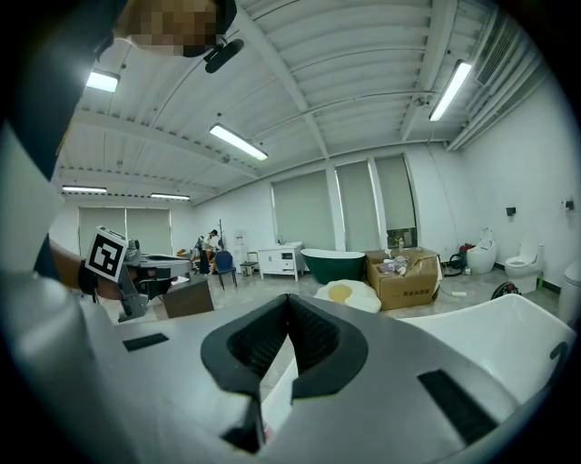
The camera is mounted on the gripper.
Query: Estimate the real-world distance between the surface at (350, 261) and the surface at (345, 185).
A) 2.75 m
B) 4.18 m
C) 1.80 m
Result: C
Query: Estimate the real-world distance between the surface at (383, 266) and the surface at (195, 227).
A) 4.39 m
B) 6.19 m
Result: B
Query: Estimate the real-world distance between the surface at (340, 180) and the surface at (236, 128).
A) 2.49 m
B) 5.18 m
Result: A
